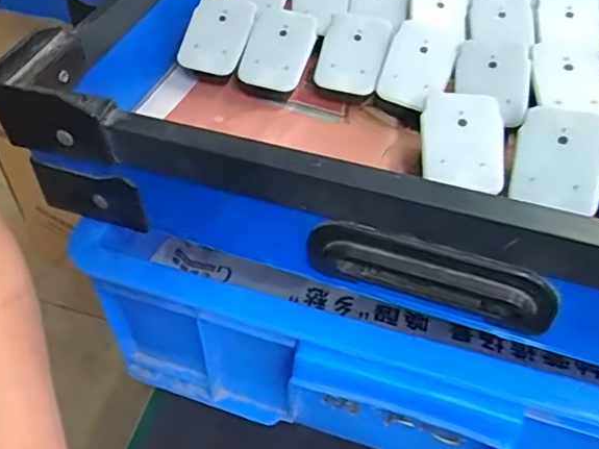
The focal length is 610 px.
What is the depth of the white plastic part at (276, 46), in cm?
43.1
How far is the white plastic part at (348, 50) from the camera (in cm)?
42.8
